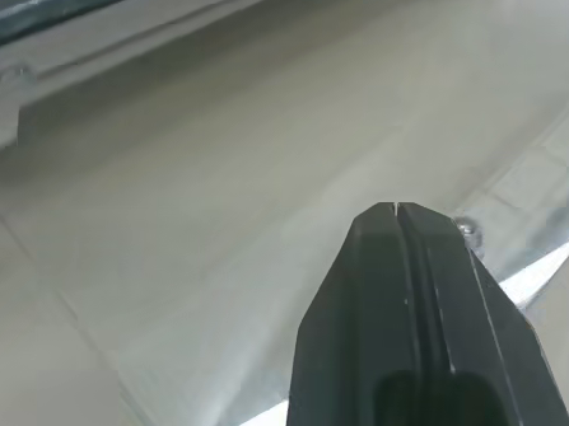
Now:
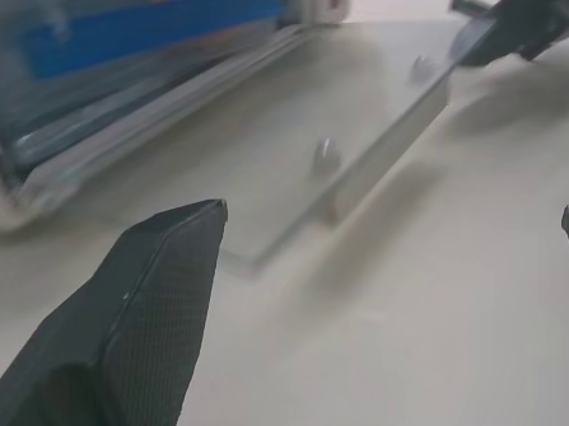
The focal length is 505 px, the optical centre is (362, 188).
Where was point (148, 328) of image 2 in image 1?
on the gripper
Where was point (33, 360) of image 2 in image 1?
on the gripper
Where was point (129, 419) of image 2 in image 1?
on the gripper
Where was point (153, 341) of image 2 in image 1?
on the gripper
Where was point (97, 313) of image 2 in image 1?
on the gripper
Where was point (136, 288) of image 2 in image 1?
on the gripper
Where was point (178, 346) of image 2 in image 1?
on the gripper
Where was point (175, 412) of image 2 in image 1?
on the gripper
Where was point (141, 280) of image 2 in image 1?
on the gripper
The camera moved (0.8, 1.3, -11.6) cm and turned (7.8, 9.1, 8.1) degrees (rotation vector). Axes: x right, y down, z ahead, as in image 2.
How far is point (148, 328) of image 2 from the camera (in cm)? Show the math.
In image 1: it moves with the camera, so can't triangulate
Depth by eye ≈ 6.6 cm
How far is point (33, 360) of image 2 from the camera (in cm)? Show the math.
In image 1: it moves with the camera, so can't triangulate
Depth by eye ≈ 5.8 cm
